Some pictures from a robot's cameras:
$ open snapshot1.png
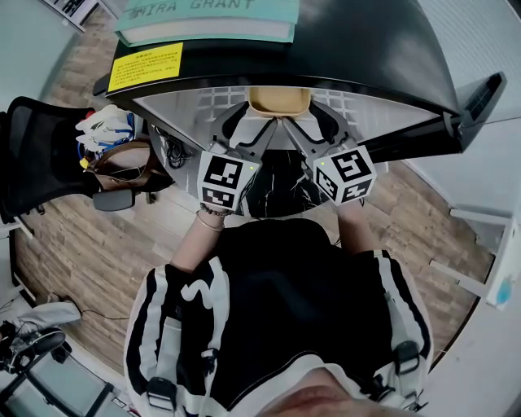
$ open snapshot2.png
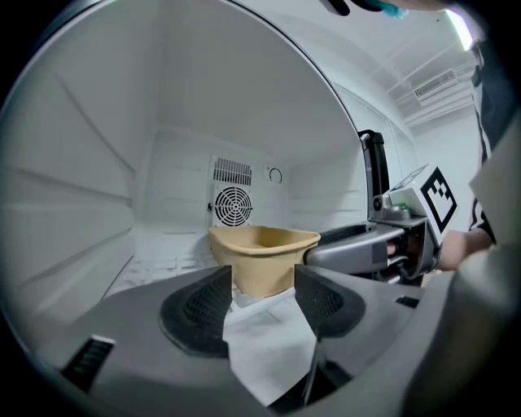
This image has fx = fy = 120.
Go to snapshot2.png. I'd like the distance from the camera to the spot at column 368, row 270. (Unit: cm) 8.4
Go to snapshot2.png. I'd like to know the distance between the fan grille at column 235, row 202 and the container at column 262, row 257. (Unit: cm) 17.5
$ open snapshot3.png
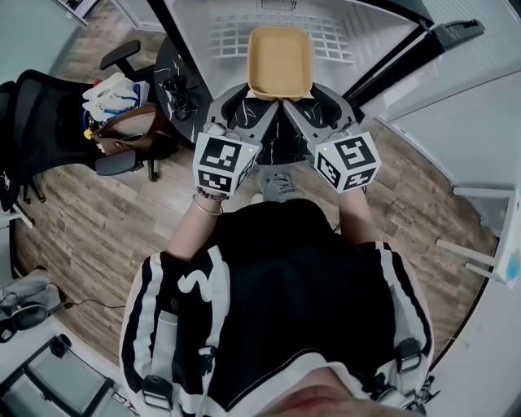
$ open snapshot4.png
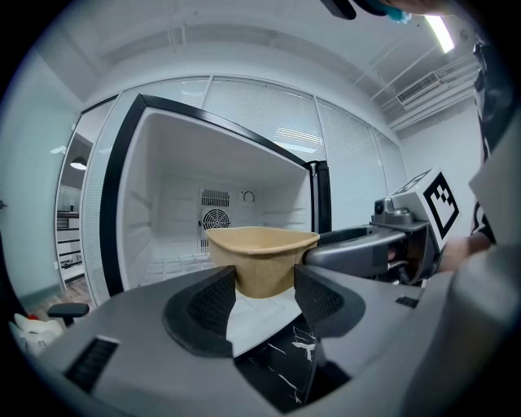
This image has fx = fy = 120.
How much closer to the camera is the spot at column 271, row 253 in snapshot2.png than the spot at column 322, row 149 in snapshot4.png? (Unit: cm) 90.2
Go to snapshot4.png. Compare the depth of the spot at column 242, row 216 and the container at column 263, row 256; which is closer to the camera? container at column 263, row 256
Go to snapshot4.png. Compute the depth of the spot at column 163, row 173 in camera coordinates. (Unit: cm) 26.6
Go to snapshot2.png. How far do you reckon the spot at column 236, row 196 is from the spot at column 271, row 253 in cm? 18.3
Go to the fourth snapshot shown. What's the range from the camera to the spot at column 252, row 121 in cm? 85.8
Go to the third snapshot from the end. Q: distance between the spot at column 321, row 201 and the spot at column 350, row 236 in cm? 13.9
